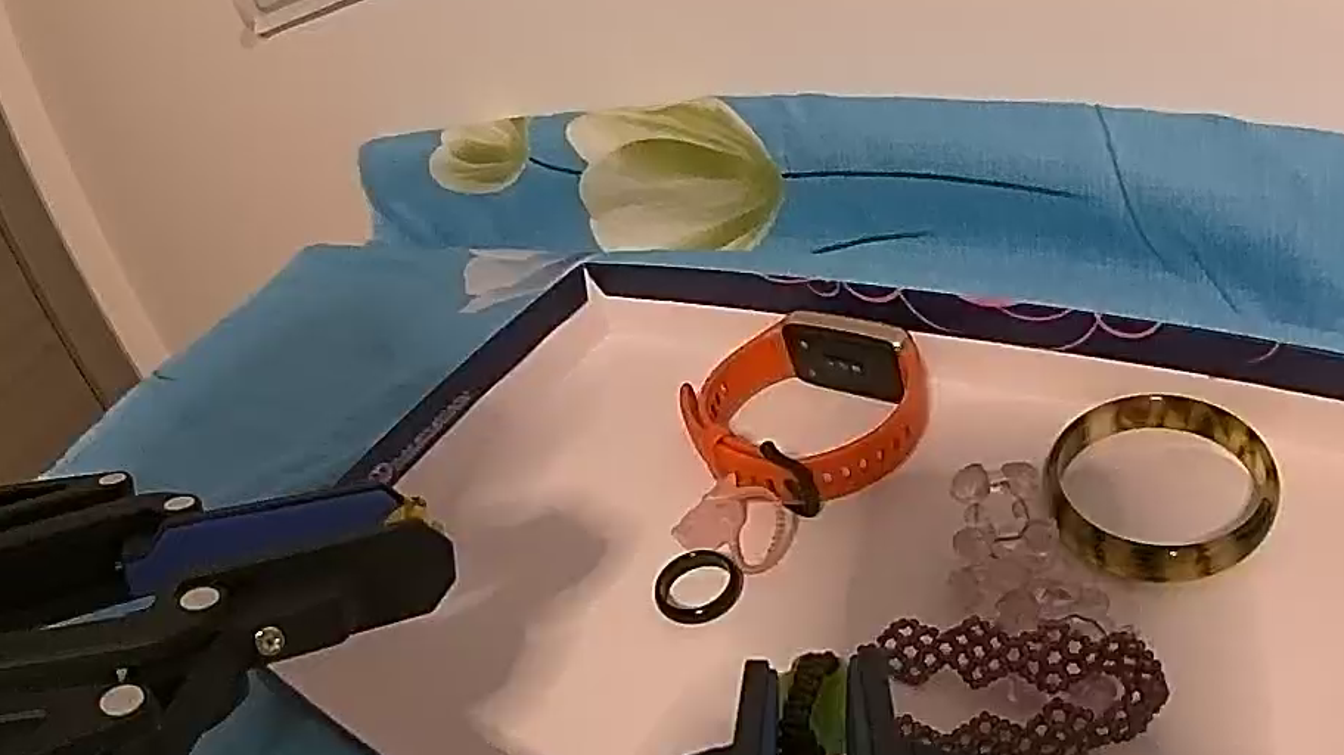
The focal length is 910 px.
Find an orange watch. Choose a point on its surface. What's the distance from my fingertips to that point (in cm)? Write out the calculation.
Where the fingertips would meet: at (811, 713), depth ≈ 12.9 cm
Orange watch: at (860, 359), depth ≈ 26.3 cm
Ahead = object depth − fingertip depth = 26.3 − 12.9 = 13.4 cm
Right of the fingertips ≈ 1.6 cm
Down from the fingertips ≈ -6.7 cm
Distance = √(ahead² + right² + down²) = √(13.4² + 1.6² + (-6.7)²) = 15.1 cm
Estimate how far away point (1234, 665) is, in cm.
17.9
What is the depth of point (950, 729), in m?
0.184
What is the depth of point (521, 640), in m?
0.229
